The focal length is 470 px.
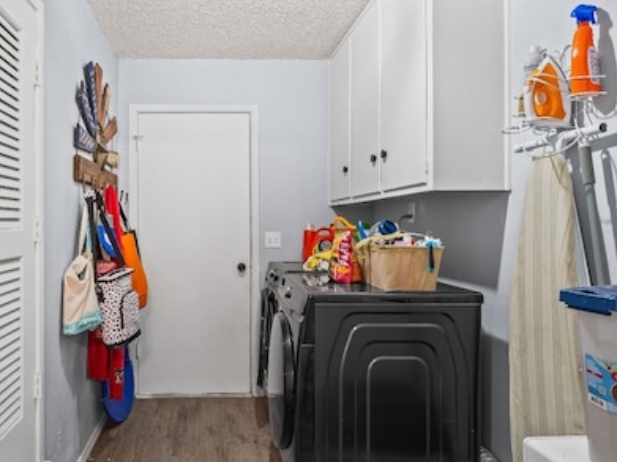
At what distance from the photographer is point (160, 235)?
3.18 meters

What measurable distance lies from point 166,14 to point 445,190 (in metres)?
1.79

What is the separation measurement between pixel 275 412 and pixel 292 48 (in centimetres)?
226

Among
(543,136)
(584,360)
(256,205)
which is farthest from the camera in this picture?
(256,205)

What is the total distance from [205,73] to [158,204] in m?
0.97

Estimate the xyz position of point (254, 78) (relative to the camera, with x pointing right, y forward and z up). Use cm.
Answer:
(-39, 332, 108)

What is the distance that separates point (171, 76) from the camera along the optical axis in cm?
320

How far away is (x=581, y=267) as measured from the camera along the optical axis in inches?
61.2

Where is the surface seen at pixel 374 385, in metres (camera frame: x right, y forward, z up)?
(0.23, 1.79, -0.57)

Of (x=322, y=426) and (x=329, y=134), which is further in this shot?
(x=329, y=134)

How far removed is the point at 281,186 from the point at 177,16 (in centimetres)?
130

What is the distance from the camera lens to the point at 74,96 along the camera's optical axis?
210cm

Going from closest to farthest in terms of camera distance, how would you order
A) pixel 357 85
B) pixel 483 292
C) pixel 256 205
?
pixel 483 292 → pixel 357 85 → pixel 256 205

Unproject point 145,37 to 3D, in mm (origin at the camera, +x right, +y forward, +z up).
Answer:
(-1004, 2800, 1192)

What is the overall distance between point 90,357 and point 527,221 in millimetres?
1993

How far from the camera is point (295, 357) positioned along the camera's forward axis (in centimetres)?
180

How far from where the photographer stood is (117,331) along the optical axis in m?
2.12

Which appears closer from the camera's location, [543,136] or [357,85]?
[543,136]

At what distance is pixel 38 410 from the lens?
1.59m

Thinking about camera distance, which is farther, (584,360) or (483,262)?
(483,262)

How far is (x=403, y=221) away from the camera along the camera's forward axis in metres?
2.83

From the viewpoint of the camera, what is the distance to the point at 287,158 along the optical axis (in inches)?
132

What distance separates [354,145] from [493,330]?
4.04ft
